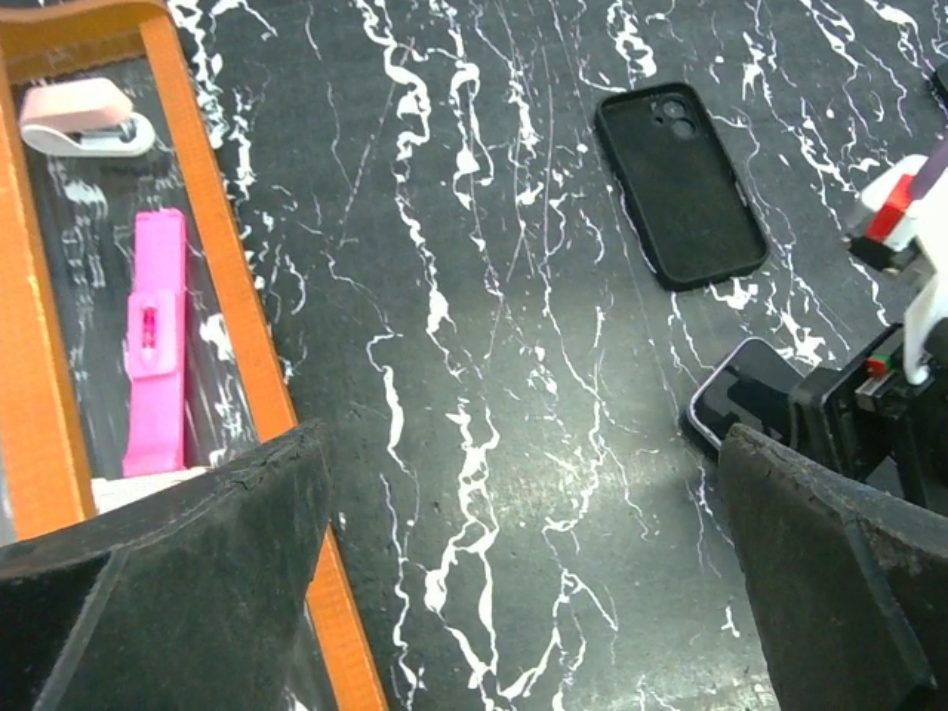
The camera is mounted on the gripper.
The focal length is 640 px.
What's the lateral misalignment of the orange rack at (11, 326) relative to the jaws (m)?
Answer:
left: 0.172
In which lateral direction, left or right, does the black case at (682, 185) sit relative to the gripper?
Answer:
right
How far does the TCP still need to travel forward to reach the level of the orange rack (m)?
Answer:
0.061
